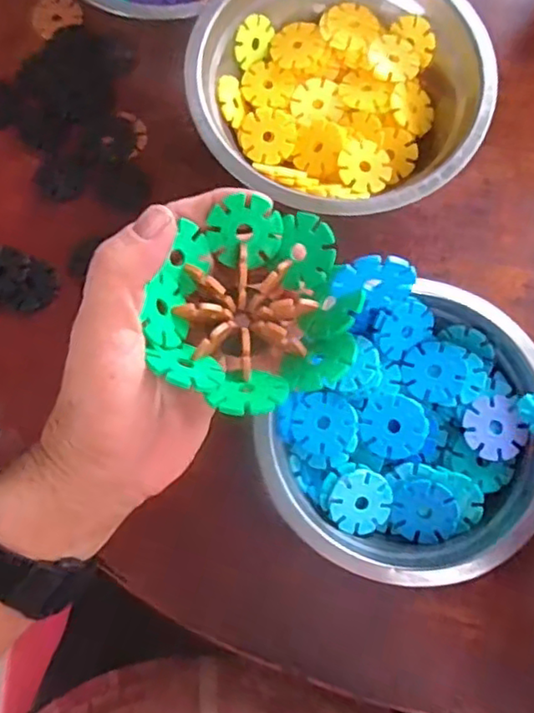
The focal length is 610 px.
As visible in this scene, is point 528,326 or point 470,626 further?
point 528,326

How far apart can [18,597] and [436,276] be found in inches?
10.62

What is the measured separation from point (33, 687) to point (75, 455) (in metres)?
0.28

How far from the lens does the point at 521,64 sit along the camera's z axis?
39.0 centimetres

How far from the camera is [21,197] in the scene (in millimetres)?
365

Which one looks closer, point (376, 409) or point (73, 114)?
point (376, 409)

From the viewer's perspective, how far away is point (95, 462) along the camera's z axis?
22.8 cm

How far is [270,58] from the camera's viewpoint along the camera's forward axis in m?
0.37

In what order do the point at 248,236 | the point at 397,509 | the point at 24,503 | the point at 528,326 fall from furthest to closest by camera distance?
the point at 528,326
the point at 397,509
the point at 248,236
the point at 24,503

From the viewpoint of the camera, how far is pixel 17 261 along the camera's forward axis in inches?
13.92

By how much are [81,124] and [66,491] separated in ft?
0.80

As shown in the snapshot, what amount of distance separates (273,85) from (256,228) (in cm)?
15.7

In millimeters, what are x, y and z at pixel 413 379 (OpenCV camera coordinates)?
(75, 12, 320)

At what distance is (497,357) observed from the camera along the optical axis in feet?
1.05

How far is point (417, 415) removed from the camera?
310mm

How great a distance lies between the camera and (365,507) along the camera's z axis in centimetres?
30.4

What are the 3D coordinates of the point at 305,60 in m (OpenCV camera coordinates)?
(0.023, -0.177, 0.367)

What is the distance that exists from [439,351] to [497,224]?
9.9cm

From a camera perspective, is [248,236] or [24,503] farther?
[248,236]

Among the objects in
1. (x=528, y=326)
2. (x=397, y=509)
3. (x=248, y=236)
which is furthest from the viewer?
(x=528, y=326)

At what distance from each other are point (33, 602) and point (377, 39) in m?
0.35

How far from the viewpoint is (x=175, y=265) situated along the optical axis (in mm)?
251

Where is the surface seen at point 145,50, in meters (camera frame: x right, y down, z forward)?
(-0.076, -0.192, 0.379)
